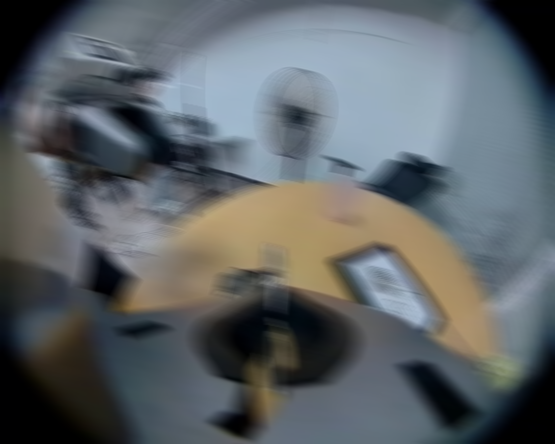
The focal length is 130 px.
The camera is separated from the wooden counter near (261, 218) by 12 in.
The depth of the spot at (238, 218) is 12 in.
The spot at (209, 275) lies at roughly 7 in from the camera.
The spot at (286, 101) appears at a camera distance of 36 in.
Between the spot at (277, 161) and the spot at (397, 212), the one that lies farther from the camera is the spot at (277, 161).
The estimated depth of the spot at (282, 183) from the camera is 18 in.
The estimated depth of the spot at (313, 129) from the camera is 39 in.
